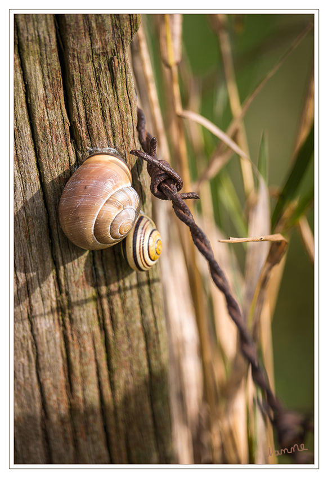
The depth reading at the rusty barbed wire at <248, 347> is 7.0 cm.
